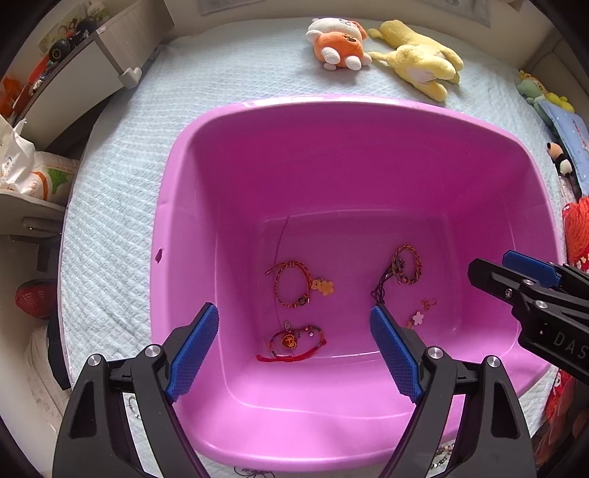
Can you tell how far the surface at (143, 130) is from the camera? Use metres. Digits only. 0.37
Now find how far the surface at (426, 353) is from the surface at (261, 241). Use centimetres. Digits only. 26
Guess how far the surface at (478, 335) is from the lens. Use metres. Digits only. 0.21
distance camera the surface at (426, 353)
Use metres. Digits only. 0.07
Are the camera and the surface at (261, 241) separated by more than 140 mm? Yes.
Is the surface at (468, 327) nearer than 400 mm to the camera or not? Yes.
